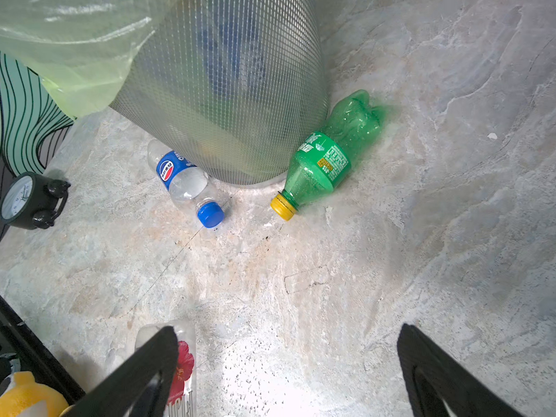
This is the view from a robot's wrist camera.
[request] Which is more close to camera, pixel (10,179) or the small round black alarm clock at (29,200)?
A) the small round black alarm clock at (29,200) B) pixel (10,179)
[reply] A
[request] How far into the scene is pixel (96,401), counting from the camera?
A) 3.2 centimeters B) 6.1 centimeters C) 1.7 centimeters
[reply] B
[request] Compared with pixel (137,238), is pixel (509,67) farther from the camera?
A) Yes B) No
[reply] B
